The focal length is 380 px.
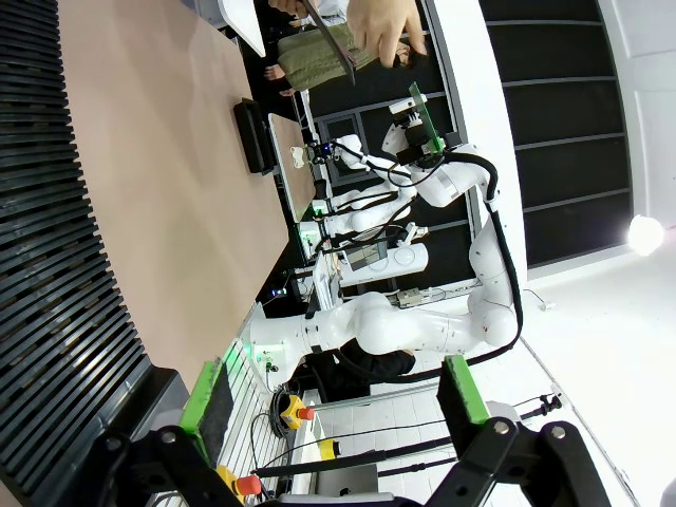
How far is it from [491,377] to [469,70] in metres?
3.554

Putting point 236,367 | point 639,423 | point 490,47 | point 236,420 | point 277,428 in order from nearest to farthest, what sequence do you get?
1. point 236,420
2. point 236,367
3. point 277,428
4. point 639,423
5. point 490,47

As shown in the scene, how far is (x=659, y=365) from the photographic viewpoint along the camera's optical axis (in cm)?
262.6

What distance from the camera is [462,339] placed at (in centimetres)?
94.2

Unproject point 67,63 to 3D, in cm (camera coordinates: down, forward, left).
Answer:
(-18.2, 25.9, 25.2)

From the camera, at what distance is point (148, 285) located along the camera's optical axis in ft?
1.199

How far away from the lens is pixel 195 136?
0.566 m

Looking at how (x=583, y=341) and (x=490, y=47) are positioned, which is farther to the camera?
(x=490, y=47)

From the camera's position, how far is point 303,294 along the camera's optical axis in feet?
9.394

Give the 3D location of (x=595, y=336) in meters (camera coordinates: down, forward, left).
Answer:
(0.834, 3.427, -2.789)

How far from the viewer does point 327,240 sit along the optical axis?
93.53 inches

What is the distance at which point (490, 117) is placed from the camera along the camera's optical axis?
4.294 m

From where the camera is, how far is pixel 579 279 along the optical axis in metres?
4.633

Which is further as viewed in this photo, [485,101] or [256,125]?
[485,101]

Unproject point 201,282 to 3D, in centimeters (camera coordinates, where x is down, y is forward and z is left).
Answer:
(3.1, 49.5, 18.4)

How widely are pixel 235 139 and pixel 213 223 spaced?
278 mm

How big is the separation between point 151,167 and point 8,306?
29.0 centimetres

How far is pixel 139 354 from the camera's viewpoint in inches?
11.23

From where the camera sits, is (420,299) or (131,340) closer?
(131,340)

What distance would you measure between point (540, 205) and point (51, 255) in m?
5.512

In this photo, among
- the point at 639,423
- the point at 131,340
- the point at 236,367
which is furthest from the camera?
the point at 639,423

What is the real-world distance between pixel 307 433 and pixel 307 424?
3.3 cm

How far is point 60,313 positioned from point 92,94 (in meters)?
0.229
